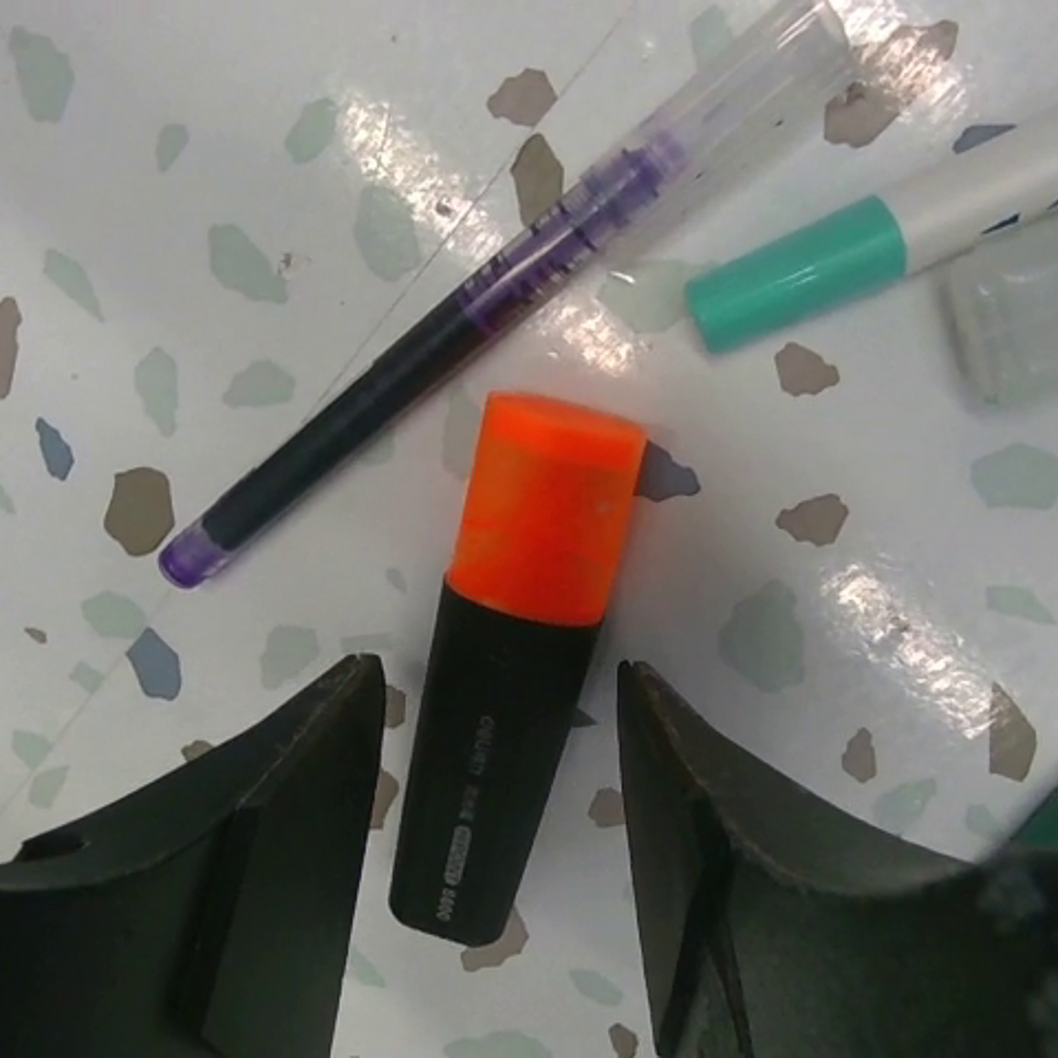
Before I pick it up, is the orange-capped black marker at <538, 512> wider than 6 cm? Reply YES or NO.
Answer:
NO
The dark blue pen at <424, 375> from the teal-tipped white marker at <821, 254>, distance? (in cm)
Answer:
6
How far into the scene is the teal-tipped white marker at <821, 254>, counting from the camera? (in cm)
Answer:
12
